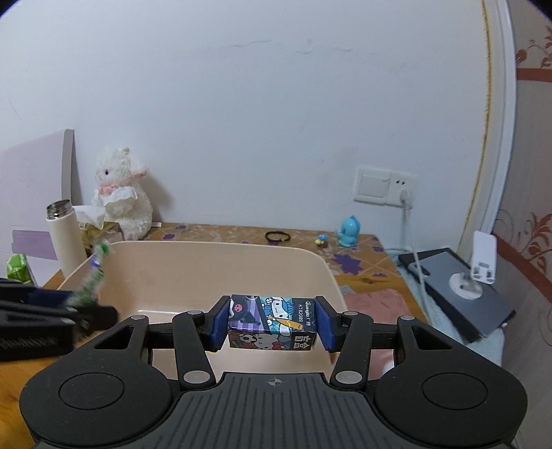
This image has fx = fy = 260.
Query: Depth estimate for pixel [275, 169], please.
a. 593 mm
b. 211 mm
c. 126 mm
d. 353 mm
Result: a
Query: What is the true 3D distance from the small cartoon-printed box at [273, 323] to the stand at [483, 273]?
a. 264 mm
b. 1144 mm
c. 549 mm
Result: c
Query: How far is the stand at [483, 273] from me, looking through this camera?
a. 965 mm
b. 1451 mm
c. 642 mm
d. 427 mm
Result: d
